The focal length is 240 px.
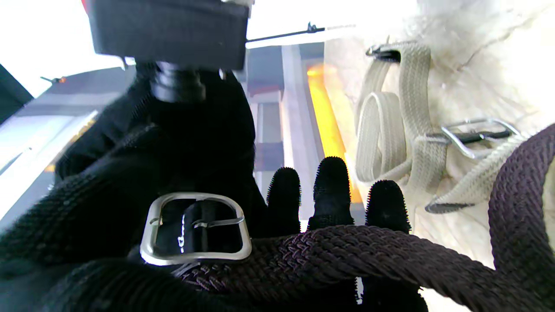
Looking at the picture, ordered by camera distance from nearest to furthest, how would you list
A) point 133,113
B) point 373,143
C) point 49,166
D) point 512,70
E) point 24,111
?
point 133,113
point 512,70
point 373,143
point 49,166
point 24,111

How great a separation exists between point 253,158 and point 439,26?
0.236 metres

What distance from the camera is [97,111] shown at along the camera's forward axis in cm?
82.8

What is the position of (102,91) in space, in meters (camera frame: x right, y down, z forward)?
(-0.660, -0.286, 0.924)

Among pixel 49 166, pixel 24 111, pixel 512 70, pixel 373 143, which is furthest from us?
pixel 24 111

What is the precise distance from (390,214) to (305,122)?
64.7 centimetres

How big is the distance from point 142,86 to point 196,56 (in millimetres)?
62

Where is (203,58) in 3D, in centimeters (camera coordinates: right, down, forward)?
(-1.8, -2.8, 6.3)

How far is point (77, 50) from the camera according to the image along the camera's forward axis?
3.525 feet

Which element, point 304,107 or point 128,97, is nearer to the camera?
point 128,97

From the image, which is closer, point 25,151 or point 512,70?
point 512,70

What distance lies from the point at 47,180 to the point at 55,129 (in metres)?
0.248

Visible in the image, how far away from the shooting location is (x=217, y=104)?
127 millimetres

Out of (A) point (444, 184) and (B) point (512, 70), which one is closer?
(B) point (512, 70)

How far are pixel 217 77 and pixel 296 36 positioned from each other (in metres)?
0.977

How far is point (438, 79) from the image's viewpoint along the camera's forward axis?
0.246 metres

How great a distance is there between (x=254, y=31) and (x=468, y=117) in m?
0.936

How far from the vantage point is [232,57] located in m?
0.064

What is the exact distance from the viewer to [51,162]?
649 mm

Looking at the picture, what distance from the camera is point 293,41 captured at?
974mm

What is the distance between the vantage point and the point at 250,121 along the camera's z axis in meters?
0.148

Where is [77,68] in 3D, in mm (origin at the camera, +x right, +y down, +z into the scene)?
(-886, -439, 1073)

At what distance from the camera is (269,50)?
0.969 m
